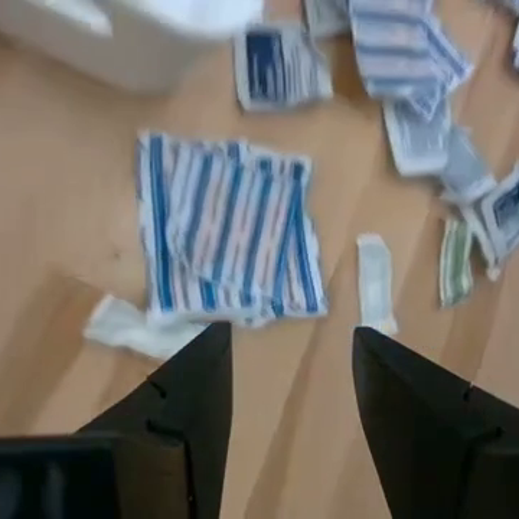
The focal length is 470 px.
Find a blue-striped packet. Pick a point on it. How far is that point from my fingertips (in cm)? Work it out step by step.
Where the fingertips would meet: pixel (299, 345), depth ≈ 11.0 cm
Blue-striped packet: pixel (228, 228), depth ≈ 22.4 cm
Forward = object depth − fingertip depth = 22.4 − 11.0 = 11.4 cm
Right of the fingertips ≈ -2.3 cm
Down from the fingertips ≈ -3.6 cm
Total distance = √(forward² + right² + down²) = √(11.4² + (-2.3)² + (-3.6)²) = 12.2 cm
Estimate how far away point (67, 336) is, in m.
0.20
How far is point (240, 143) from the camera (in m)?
0.23
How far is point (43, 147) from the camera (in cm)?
19.3
